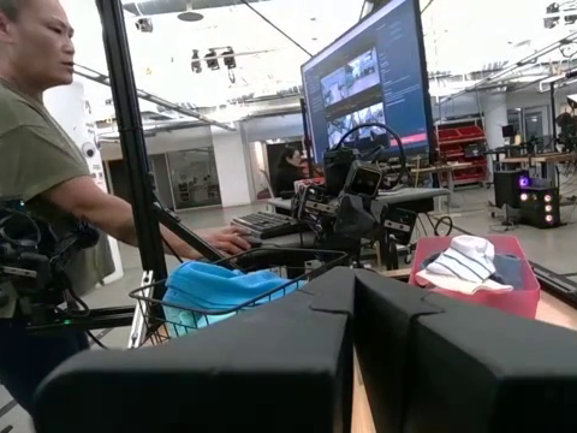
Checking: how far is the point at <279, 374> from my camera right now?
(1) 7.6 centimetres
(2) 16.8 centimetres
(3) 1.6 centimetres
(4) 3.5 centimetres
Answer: 4
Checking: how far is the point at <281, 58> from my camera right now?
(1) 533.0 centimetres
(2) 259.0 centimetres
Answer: 1
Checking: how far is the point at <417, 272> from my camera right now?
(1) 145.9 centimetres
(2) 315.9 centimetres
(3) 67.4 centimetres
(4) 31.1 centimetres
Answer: 3
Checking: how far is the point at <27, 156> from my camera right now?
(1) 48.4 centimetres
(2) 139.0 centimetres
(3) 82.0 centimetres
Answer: 3
